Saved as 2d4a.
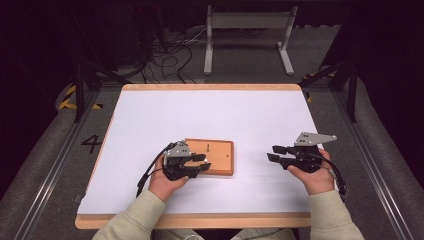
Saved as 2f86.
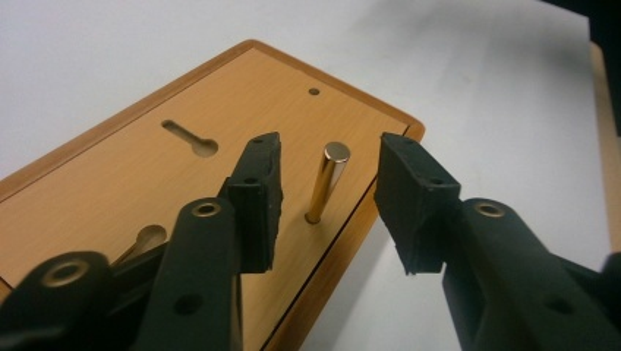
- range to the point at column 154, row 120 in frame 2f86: 6.9 in
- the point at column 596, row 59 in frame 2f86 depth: 12.5 in
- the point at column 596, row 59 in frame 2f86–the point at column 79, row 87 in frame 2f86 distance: 17.6 in
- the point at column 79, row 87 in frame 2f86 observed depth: 7.3 in
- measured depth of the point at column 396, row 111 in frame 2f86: 8.1 in
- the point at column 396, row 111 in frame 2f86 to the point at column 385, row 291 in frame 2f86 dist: 4.6 in
